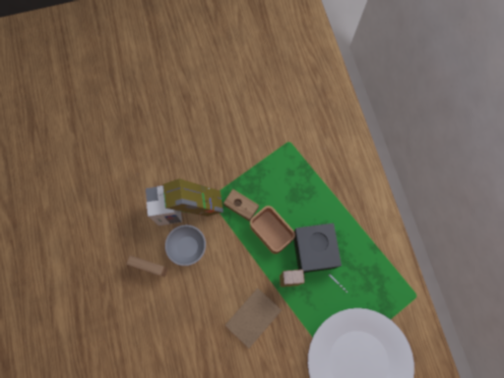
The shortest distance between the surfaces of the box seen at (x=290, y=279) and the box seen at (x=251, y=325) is 0.04 m.
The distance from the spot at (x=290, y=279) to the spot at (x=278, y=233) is 0.16 m.
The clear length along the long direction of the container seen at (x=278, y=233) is 0.09 m.
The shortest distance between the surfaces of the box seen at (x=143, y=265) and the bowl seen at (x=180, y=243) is 0.02 m.
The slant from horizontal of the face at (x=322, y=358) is 22 deg.
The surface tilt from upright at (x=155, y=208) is 90 deg.
